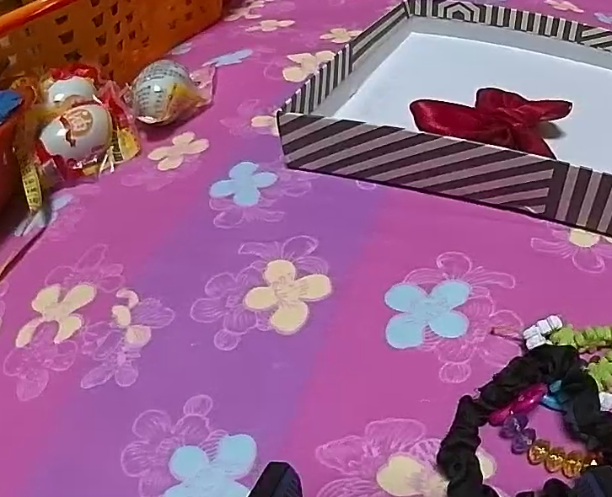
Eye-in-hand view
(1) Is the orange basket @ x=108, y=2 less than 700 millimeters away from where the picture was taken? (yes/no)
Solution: yes
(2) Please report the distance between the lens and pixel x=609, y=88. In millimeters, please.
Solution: Somewhere near 338 millimeters.
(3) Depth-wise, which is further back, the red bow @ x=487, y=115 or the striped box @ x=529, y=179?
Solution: That's the red bow.
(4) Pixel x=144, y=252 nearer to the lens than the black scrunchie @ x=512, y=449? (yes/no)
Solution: no
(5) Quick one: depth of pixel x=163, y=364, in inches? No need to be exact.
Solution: I'd say 8 inches.
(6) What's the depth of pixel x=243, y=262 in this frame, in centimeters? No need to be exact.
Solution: Close to 25 centimeters.
